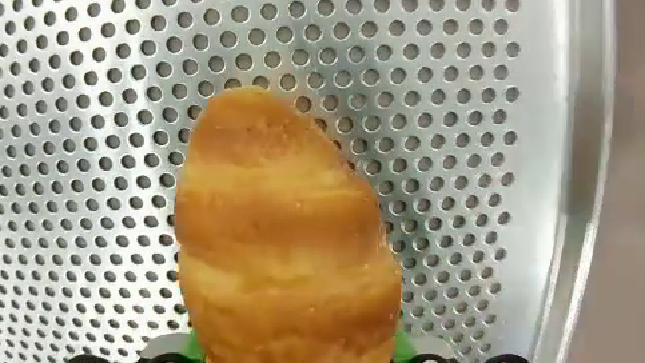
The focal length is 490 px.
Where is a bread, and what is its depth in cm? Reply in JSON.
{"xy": [289, 275], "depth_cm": 9.4}
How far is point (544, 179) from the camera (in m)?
0.148
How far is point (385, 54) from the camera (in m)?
0.138
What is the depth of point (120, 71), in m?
0.139
